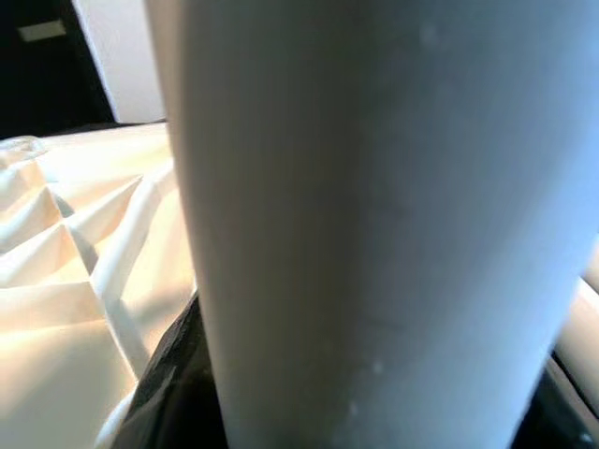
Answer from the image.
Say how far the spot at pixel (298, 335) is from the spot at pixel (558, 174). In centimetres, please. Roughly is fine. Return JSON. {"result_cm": 4}
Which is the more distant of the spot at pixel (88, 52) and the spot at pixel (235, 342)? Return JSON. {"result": "spot at pixel (88, 52)"}
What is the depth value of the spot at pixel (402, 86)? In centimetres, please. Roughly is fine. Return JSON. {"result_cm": 4}
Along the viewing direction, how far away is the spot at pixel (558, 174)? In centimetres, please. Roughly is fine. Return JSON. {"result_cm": 5}
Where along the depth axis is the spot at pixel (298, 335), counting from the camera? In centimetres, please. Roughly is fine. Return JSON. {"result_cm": 6}
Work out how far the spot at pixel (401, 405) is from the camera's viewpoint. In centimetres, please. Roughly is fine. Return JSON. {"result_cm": 6}
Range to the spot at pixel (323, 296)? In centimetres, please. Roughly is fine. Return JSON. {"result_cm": 5}
